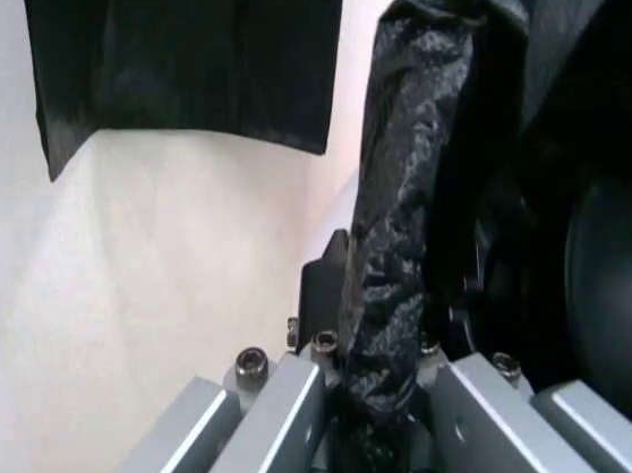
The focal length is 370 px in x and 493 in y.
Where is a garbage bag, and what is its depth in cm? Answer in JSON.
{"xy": [220, 54], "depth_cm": 33.4}
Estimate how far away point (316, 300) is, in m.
0.126
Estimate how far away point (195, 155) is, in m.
0.385
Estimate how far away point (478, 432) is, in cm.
7.5
